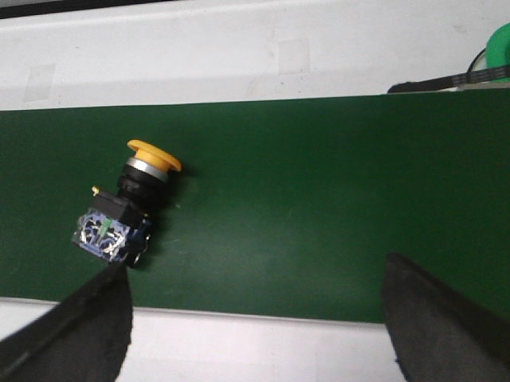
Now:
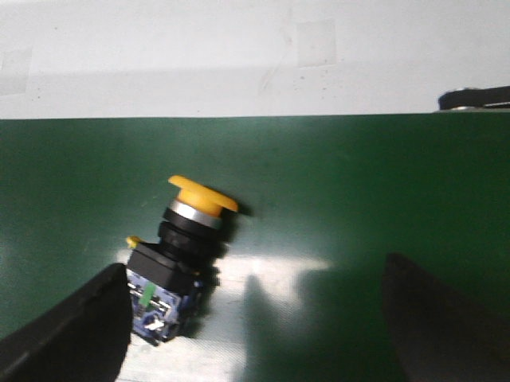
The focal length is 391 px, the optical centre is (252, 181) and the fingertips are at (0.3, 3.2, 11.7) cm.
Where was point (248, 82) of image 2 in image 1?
[236, 87]
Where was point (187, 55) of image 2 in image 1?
[186, 67]
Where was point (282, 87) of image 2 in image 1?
[265, 91]
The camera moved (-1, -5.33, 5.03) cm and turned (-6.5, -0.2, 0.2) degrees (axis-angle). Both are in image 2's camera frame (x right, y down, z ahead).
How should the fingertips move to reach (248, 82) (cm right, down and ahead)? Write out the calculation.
Same point in image 1: (236, 87)
Lens distortion: small
Without the rotation = (236, 87) rotated by (6.5, 0.2, -0.2) degrees = (236, 39)
Shift in y = 39 − 82 = -43 px
Pixels from centre = 39 − 181 = -142 px
Depth = (focal length × move down − pixels from centre × move ahead) / shift = (391 × (-5.33) − (-142) × 5.03) / (-43) = (-2084.03 − (-714.26)) / (-43) = -1369.77 / (-43) = 31.9 cm
Right of the camera = (x − centre x) × depth / focal length = (248 − 252) × 31.9 / 391 = -0.3 cm
Down from the camera = (y − centre y) × depth / focal length = (82 − 181) × 31.9 / 391 = -8.1 cm
From the fingertips = (right, down, depth) − fingertips = (-0.3, -8.1, 31.9) − (0.3, 3.2, 11.7) = (-0.6, -11.3, 20.2) cm
Between the fingers? no
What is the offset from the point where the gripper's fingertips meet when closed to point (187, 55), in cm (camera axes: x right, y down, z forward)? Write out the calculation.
Same point in image 1: (186, 67)
Lens distortion: small
Without the rotation = (186, 67) rotated by (6.5, 0.2, -0.2) degrees = (184, 17)
Shift in y = 17 − 55 = -38 px
Pixels from centre = 17 − 181 = -164 px
Depth = (focal length × move down − pixels from centre × move ahead) / shift = (391 × (-5.33) − (-164) × 5.03) / (-38) = (-2084.03 − (-824.92)) / (-38) = -1259.11 / (-38) = 33.1 cm
Right of the camera = (x − centre x) × depth / focal length = (187 − 252) × 33.1 / 391 = -5.5 cm
Down from the camera = (y − centre y) × depth / focal length = (55 − 181) × 33.1 / 391 = -10.7 cm
From the fingertips = (right, down, depth) − fingertips = (-5.5, -10.7, 33.1) − (0.3, 3.2, 11.7) = (-5.8, -13.9, 21.4) cm
Between the fingers? no
